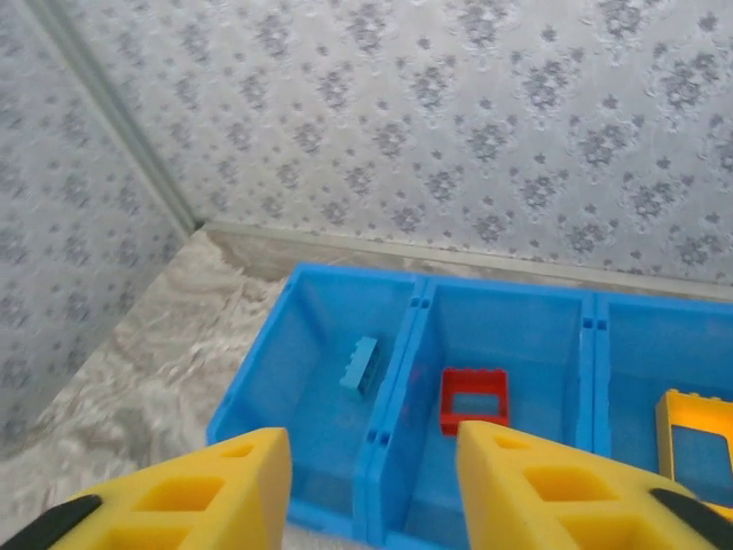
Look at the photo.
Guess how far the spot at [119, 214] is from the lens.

71.4 cm.

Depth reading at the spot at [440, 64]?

45.2 cm.

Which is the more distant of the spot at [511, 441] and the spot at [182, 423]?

The spot at [182, 423].

